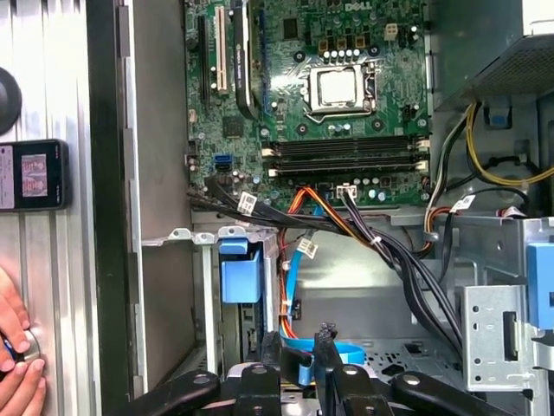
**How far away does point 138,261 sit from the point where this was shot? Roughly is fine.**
21 cm

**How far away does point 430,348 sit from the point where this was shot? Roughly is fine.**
34 cm

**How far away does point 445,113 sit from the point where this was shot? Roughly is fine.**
34 cm

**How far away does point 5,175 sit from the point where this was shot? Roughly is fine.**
39 cm

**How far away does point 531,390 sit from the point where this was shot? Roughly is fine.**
19 cm

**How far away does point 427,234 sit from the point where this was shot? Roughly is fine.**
31 cm

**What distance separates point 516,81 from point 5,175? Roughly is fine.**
52 cm

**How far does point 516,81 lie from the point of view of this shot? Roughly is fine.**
27 cm

